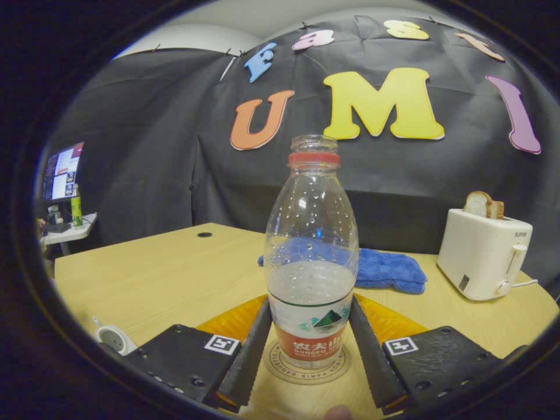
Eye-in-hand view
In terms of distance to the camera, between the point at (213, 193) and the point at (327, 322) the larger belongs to the point at (213, 193).
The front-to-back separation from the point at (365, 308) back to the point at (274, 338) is 7.9 centimeters.
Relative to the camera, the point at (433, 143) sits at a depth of 32.4 centimeters.
